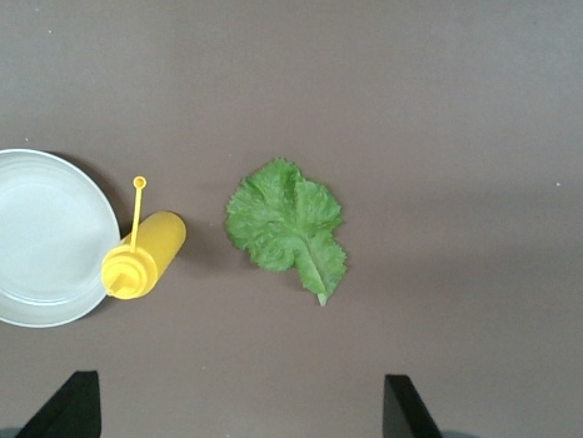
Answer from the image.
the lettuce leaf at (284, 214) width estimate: 0.14 meters.
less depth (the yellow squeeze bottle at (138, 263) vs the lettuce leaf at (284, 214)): The yellow squeeze bottle.
